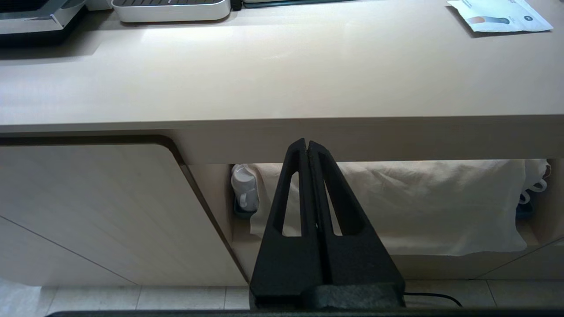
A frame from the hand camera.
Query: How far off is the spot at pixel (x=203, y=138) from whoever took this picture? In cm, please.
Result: 37.4
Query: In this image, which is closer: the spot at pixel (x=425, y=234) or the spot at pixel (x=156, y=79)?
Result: spot at pixel (x=156, y=79)
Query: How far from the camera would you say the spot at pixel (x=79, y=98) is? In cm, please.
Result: 37.2
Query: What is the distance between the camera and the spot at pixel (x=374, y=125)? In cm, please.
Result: 35.0
